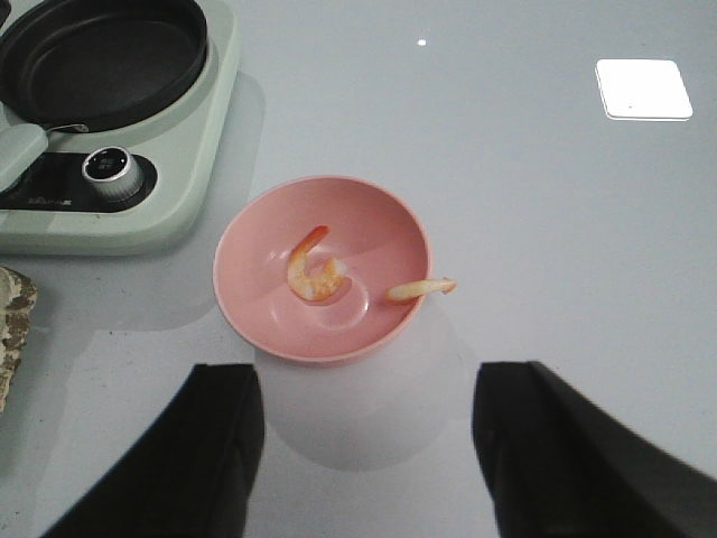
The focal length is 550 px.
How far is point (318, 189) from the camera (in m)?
0.381
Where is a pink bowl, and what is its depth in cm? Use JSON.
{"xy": [376, 235], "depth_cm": 39.0}
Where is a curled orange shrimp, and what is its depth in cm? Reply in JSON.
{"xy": [319, 286], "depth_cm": 38.7}
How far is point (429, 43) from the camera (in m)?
0.534
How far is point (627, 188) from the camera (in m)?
0.434
